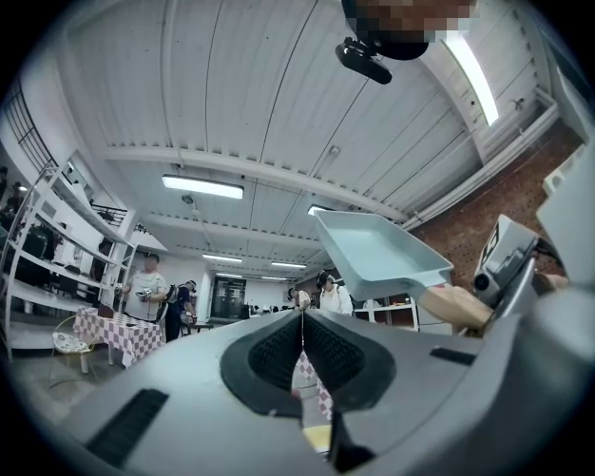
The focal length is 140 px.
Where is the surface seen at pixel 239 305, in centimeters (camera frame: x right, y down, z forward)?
(-206.5, 237.4, 456.9)

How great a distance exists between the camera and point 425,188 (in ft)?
6.644

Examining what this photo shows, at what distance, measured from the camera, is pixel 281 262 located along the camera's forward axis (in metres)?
4.642

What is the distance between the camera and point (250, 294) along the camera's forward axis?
478.2cm

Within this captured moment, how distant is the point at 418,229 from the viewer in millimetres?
2510

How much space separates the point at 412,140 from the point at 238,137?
2196 mm

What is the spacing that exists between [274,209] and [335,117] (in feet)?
6.266

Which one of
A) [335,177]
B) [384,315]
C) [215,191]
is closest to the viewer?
[215,191]

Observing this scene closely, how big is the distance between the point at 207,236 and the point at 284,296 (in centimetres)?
341.1

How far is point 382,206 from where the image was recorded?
2.455m

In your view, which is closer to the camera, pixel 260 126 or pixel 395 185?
pixel 260 126

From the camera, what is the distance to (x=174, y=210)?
104.38 inches

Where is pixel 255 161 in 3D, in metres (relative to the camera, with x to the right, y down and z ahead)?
(-0.576, -1.032, 1.769)

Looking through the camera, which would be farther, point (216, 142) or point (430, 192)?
point (430, 192)

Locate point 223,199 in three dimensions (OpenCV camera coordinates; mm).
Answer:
(-1376, -711, 2465)

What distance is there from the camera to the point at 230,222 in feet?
10.451

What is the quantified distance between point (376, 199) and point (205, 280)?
18.698ft

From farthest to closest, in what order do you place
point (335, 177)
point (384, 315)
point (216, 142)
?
point (384, 315), point (335, 177), point (216, 142)

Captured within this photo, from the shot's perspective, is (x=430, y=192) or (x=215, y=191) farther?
(x=430, y=192)

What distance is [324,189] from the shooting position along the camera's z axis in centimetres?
202.3

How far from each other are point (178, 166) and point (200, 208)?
1102mm

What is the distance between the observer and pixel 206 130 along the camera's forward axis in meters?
1.319

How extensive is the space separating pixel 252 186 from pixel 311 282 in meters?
4.180
